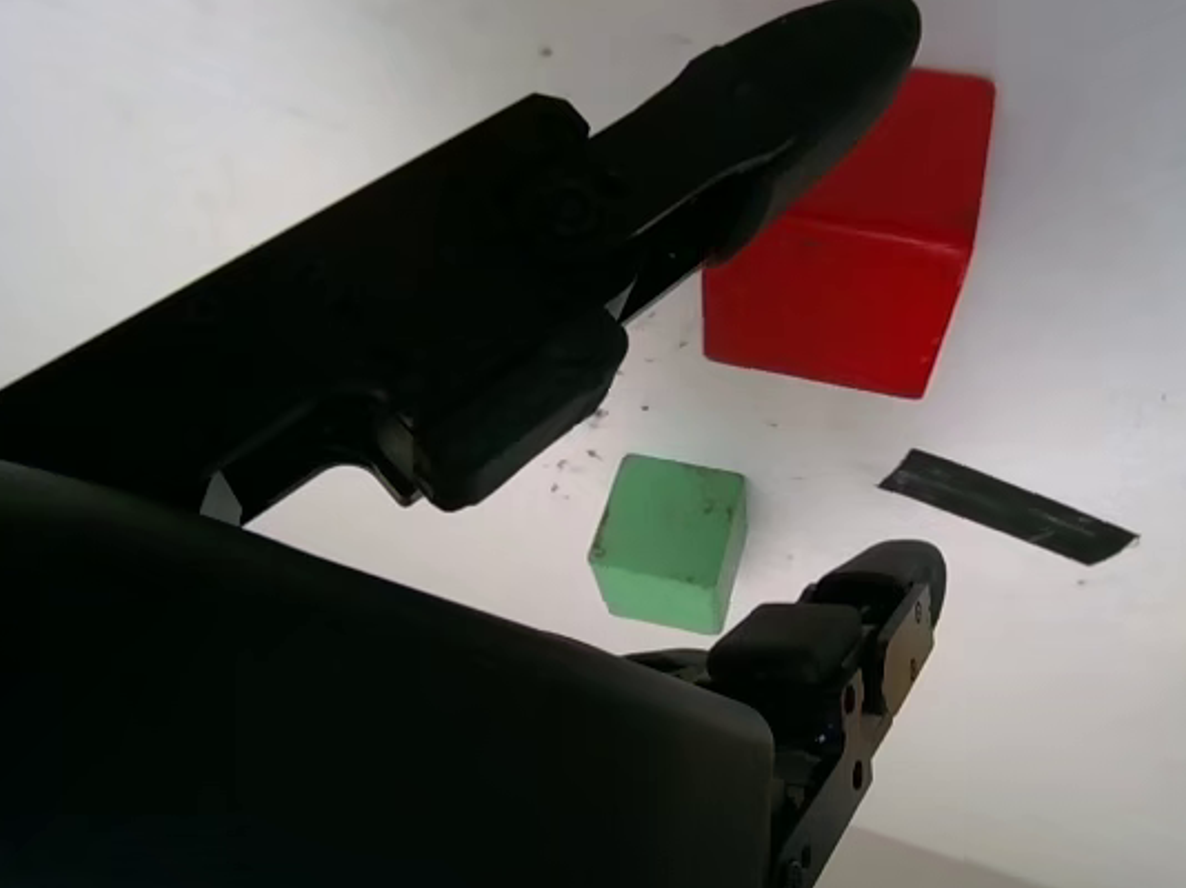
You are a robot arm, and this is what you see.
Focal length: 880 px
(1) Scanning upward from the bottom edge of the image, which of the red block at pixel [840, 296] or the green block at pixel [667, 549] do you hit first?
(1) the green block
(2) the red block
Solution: (1) the green block
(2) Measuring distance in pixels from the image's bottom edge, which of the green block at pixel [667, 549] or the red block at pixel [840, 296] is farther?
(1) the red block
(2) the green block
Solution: (1) the red block
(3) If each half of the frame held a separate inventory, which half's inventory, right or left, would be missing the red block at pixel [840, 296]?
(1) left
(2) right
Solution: (1) left
